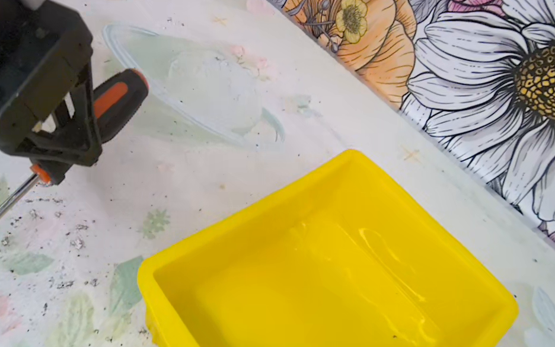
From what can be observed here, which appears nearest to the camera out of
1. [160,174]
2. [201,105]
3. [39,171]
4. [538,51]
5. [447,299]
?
[39,171]

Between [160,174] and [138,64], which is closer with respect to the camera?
[160,174]

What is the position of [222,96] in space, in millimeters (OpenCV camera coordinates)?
(-73, -88, 500)

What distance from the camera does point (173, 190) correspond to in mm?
382

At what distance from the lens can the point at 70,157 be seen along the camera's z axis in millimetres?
232

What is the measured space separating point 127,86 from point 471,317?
322 millimetres

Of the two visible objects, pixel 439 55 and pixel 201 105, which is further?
pixel 439 55

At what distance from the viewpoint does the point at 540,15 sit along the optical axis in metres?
0.50

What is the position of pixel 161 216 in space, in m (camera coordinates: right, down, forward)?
(-0.110, 0.038, 0.357)

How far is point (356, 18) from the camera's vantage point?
0.65 metres

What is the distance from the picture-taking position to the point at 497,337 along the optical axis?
0.31 metres

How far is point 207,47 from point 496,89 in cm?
37.3

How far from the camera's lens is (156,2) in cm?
59.0

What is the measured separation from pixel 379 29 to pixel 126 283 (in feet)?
1.67

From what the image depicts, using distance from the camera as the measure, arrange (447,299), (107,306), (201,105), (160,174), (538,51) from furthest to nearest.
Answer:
(538,51) > (201,105) > (160,174) > (447,299) > (107,306)

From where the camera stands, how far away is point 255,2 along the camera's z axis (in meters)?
0.69

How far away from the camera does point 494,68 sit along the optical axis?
21.45 inches

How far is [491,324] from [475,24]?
368 millimetres

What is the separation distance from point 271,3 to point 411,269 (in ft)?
1.81

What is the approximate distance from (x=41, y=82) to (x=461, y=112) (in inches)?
21.57

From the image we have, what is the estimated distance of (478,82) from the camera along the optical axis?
562 mm

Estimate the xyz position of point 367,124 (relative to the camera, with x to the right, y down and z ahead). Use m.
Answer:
(0.115, -0.058, 0.561)

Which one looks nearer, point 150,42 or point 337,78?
point 150,42
